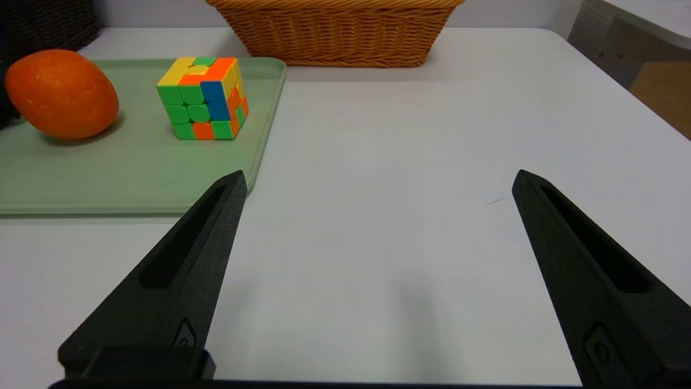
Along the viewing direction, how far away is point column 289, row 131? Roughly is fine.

0.34 m.

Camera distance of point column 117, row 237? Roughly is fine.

0.24 m.

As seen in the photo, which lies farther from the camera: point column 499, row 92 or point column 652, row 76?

Point column 652, row 76.

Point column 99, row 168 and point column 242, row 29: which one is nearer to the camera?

Point column 99, row 168.

